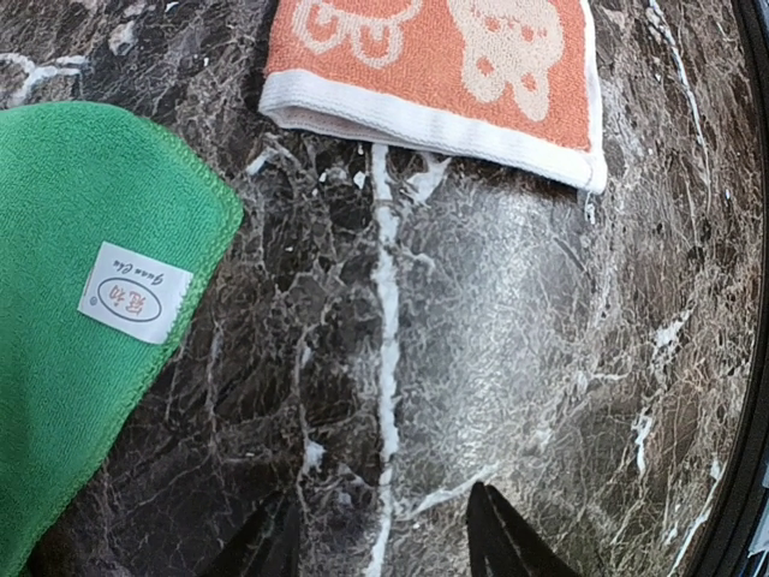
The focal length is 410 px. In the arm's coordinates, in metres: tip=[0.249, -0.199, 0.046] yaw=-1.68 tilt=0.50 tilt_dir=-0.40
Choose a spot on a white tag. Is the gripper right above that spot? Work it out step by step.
White tag: pixel (135, 293)
Going straight down, the gripper lands at: (367, 462)
Gap right in the image ≈ -0.071 m
Gap up in the image ≈ 0.056 m
Image right, in the arm's axes = (cos(yaw), sin(yaw)) = (cos(-1.68), sin(-1.68)) = (-0.109, -0.994)
Image up, in the arm's axes = (-sin(yaw), cos(yaw)) = (0.994, -0.109)
Move = gap right · image right + gap up · image up = -0.071 · (-0.109, -0.994) + 0.056 · (0.994, -0.109) = (0.063, 0.064) m
Target = tip + move = (0.249, -0.199) + (0.063, 0.064) = (0.312, -0.135) m
Distance to move = √(0.063² + 0.064²) = 0.090 m
Lined up (within 0.02 m)? 0.090 ≥ 0.02, so no
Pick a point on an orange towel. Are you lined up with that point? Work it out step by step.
Orange towel: pixel (482, 78)
Going straight down, the gripper lands at: (367, 462)
Gap right in the image ≈ 0.041 m
Gap up in the image ≈ 0.128 m
Image right, in the arm's axes = (cos(yaw), sin(yaw)) = (cos(-1.68), sin(-1.68)) = (-0.109, -0.994)
Image up, in the arm's axes = (-sin(yaw), cos(yaw)) = (0.994, -0.109)
Move = gap right · image right + gap up · image up = 0.041 · (-0.109, -0.994) + 0.128 · (0.994, -0.109) = (0.123, -0.055) m
Target = tip + move = (0.249, -0.199) + (0.123, -0.055) = (0.372, -0.254) m
Distance to move = √(0.123² + (-0.055)²) = 0.135 m
Lined up (within 0.02 m)? 0.135 ≥ 0.02, so no
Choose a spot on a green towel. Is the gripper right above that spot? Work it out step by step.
Green towel: pixel (94, 174)
Going straight down, the gripper lands at: (367, 462)
Gap right in the image ≈ -0.090 m
Gap up in the image ≈ 0.095 m
Image right, in the arm's axes = (cos(yaw), sin(yaw)) = (cos(-1.68), sin(-1.68)) = (-0.109, -0.994)
Image up, in the arm's axes = (-sin(yaw), cos(yaw)) = (0.994, -0.109)
Move = gap right · image right + gap up · image up = -0.090 · (-0.109, -0.994) + 0.095 · (0.994, -0.109) = (0.104, 0.079) m
Target = tip + move = (0.249, -0.199) + (0.104, 0.079) = (0.353, -0.120) m
Distance to move = √(0.104² + 0.079²) = 0.131 m
Lined up (within 0.02 m)? 0.131 ≥ 0.02, so no
